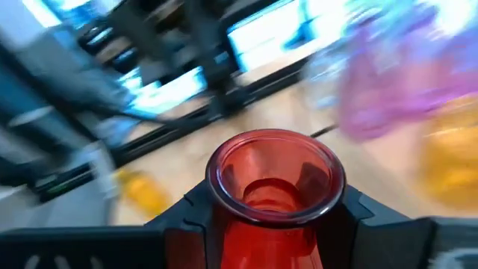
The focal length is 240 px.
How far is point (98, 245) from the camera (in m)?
0.04
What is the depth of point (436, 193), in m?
0.23
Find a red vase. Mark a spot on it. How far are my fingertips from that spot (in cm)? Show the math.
Where the fingertips would meet: at (267, 176), depth ≈ 10.9 cm
Red vase: at (276, 175), depth ≈ 9.7 cm
Forward = object depth − fingertip depth = 9.7 − 10.9 = -1.2 cm
Right of the fingertips ≈ 0.2 cm
Down from the fingertips ≈ -0.2 cm
Total distance = √(forward² + right² + down²) = √((-1.2)² + 0.2² + (-0.2)²) = 1.2 cm
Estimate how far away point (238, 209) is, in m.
0.07
